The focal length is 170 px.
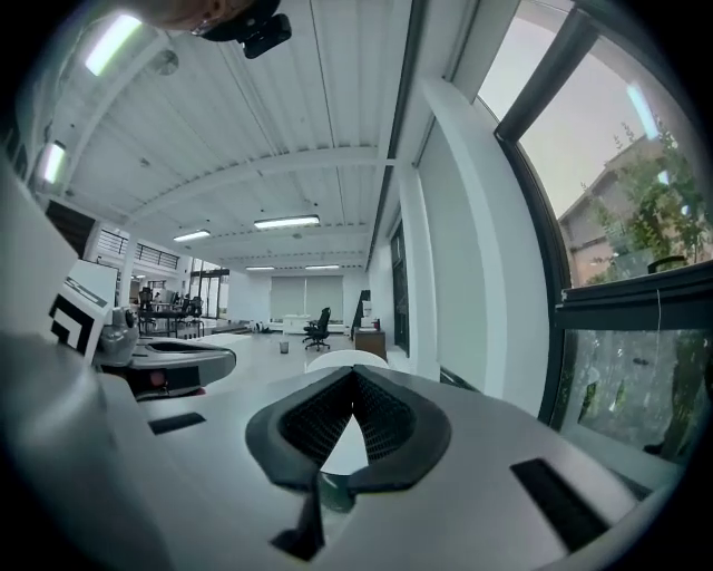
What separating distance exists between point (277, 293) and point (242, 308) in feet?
4.36

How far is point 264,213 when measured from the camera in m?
2.92

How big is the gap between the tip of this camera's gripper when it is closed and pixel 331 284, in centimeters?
496.5

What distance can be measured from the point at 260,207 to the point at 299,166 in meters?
1.53

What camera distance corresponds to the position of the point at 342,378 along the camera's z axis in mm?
94

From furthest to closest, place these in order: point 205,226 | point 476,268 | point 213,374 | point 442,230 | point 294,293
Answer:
point 294,293
point 205,226
point 442,230
point 476,268
point 213,374

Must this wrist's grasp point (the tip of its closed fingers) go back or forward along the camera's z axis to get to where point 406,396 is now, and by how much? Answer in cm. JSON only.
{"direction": "back", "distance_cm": 4.1}

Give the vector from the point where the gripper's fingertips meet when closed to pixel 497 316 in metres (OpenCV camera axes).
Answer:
(0.451, 0.049, 0.318)

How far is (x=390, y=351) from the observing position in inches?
96.78

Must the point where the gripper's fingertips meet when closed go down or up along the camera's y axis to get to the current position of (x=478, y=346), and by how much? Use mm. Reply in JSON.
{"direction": "down", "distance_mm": 275}

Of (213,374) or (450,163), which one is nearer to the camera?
(213,374)

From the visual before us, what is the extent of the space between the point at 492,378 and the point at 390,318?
8.564 ft

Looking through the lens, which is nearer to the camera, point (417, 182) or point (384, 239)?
point (417, 182)

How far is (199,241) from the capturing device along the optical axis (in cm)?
365.0

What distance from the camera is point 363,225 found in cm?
353.7

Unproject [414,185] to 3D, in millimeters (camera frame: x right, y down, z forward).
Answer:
(601, -952, 1467)

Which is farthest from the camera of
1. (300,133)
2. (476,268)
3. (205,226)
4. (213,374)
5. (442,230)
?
(205,226)

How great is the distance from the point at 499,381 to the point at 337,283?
4.75 m

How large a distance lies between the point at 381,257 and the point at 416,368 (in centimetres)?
229.2

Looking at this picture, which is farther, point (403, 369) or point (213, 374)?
point (403, 369)

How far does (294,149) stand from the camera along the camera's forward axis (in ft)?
5.33

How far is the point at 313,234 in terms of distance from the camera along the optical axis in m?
3.57

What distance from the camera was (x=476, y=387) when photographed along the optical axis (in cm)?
69.4

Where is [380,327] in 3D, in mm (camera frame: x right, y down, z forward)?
(486, 800, 2973)

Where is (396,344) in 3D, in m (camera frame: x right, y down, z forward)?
(0.754, 1.084, 2.855)

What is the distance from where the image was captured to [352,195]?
2560mm

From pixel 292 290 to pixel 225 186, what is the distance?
11.271 feet
